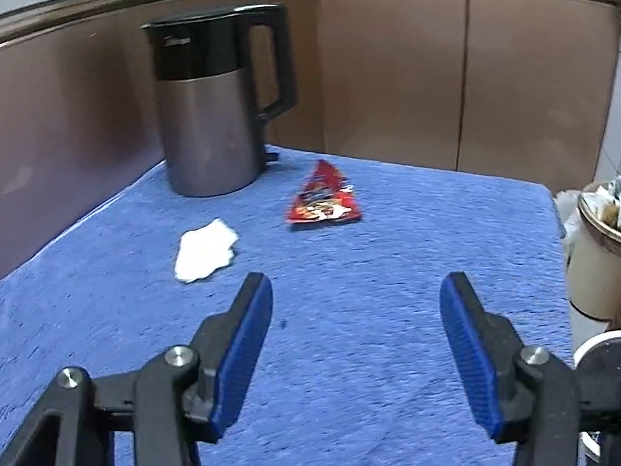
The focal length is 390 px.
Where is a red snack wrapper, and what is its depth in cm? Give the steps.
Position in the image: (325, 199)
Edge pixels: (321, 160), (324, 221)
Apparent size = √((324 - 321)² + (221 - 160)²) = 61 px
Physical size ≈ 6.9 cm
Distance = focal length × physical size / apparent size = 390 × 6.9 / 61 = 44.1 cm
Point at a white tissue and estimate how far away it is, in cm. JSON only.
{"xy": [205, 250], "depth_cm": 37.8}
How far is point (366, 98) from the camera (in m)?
1.19
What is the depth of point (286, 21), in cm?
46.5
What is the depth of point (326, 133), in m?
1.29
